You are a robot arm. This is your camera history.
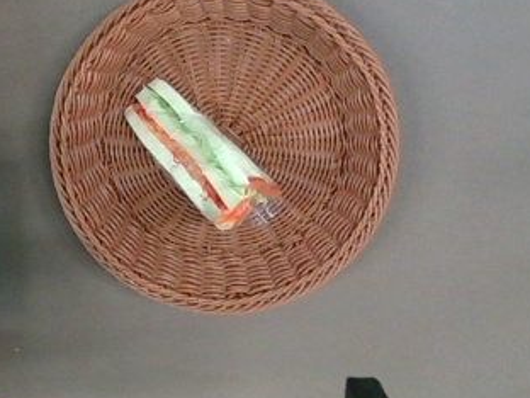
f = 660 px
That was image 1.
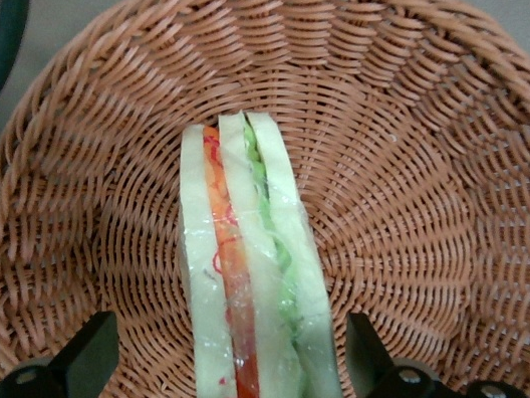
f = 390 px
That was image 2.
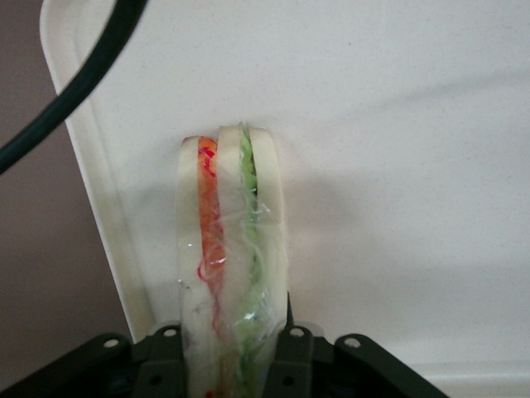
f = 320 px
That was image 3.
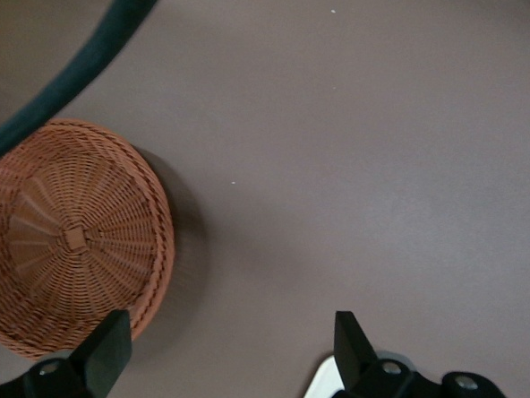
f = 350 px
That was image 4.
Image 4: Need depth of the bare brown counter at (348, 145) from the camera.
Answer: The bare brown counter at (348, 145) sits about 41.1 cm away.
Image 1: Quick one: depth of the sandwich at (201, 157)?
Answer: Close to 51.0 cm.
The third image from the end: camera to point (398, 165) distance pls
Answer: Its depth is about 21.0 cm.
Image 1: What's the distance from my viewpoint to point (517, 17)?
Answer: Its depth is about 58.8 cm.
